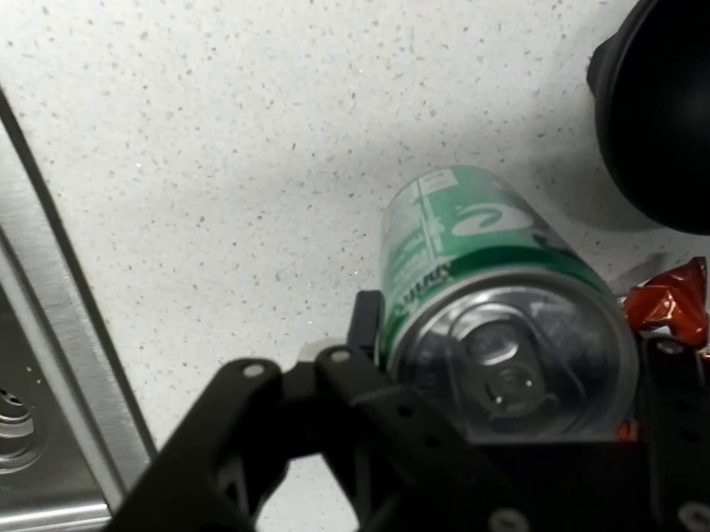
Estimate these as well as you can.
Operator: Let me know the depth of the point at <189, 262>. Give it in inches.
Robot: 12.1
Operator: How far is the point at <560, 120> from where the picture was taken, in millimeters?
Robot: 274
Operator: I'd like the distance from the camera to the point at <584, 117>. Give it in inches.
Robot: 10.8
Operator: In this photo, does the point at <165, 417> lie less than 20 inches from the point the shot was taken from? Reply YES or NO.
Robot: YES
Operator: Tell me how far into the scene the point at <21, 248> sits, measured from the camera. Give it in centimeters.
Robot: 30.1
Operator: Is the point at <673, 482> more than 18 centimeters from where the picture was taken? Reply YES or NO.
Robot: NO
